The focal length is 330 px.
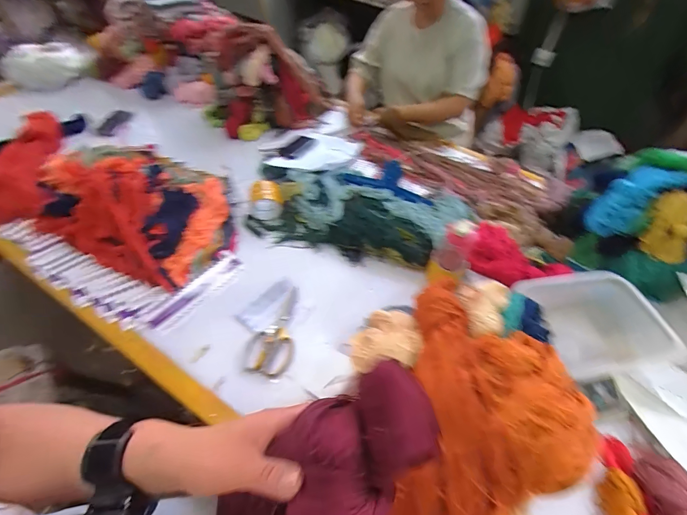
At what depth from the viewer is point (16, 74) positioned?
146.8 cm

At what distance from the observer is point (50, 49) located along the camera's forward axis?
139.2cm

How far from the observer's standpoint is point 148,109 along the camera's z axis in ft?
4.594

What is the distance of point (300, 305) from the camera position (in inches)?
31.10

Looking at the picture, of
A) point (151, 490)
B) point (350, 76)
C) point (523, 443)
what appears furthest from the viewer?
point (350, 76)

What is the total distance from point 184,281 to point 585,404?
2.614ft

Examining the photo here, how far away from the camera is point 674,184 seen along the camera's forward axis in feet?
2.522

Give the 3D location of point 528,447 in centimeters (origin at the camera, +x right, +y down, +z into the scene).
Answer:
(21.7, 22.3, 38.0)

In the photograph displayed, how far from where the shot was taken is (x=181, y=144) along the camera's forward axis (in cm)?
134.6

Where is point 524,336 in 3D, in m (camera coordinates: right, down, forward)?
(0.285, 0.125, 0.516)

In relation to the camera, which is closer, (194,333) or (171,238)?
(194,333)

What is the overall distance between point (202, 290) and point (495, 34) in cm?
240.1

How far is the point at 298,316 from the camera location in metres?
0.761

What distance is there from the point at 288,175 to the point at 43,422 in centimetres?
84.7

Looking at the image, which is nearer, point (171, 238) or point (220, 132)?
point (171, 238)

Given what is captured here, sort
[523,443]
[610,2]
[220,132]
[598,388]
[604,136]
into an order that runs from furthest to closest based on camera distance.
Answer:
1. [604,136]
2. [610,2]
3. [220,132]
4. [598,388]
5. [523,443]

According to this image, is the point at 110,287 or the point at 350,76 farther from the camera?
the point at 350,76

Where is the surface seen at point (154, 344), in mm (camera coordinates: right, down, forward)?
(-403, 186, 713)

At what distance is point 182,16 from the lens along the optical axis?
4.190 ft

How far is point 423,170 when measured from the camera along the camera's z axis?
1076 mm

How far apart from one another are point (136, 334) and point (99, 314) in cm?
9.7

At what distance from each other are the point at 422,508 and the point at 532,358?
9.51 inches

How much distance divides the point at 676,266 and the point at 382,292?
28.22 inches
